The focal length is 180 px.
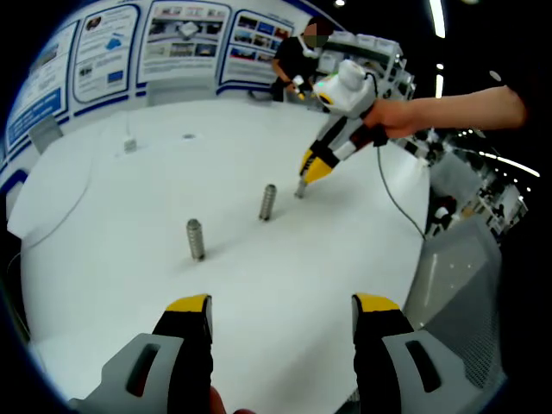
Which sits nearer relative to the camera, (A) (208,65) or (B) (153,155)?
(B) (153,155)

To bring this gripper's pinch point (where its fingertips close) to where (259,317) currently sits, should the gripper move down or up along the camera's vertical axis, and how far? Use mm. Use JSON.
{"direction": "down", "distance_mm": 49}

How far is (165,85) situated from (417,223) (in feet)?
4.028

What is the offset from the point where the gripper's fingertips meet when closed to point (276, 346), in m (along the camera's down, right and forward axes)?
(0.072, -0.006, 0.027)

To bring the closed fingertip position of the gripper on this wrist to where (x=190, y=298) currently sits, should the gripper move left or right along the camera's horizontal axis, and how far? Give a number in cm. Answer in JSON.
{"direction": "left", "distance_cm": 5.4}

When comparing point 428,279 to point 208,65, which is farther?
point 208,65

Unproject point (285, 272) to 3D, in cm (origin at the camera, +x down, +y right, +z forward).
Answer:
(7.2, 0.8, 21.1)

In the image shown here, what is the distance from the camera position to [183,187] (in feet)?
0.914

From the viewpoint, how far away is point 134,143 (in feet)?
1.010

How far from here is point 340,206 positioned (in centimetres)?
34.1

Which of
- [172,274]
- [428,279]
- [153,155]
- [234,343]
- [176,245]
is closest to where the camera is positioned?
[234,343]

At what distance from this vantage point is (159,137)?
0.404 m

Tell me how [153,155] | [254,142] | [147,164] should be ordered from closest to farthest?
[147,164]
[153,155]
[254,142]

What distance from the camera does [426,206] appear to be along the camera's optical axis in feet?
1.591

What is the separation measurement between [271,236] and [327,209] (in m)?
0.131

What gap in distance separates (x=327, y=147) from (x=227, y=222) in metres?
0.197

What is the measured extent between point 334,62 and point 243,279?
2.944 metres

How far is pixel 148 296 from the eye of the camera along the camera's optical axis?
0.142m

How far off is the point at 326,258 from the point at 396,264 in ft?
0.453

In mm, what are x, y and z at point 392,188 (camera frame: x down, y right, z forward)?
(-72, 357, 494)

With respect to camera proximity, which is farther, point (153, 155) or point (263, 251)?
point (153, 155)

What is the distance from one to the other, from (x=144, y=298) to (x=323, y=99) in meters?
0.341

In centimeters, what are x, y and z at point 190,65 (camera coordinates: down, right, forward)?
(-160.4, -97.5, 134.7)

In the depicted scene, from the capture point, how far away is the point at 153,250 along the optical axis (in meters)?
0.182

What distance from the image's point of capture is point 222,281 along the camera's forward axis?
18.3 cm

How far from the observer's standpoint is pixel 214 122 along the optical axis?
56.2 centimetres

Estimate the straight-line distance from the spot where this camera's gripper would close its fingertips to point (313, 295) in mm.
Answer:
95
